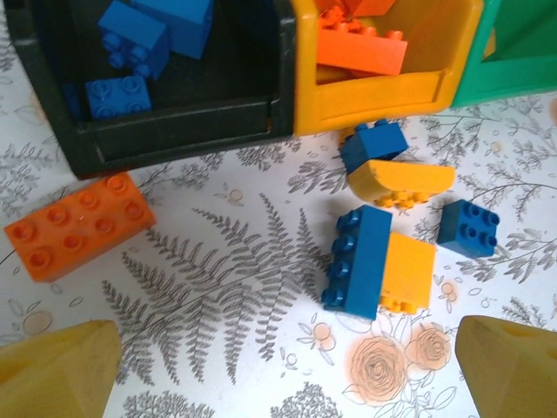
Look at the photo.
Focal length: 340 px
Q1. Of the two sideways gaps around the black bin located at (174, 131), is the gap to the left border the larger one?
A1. no

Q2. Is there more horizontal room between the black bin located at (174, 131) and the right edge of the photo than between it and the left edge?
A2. yes

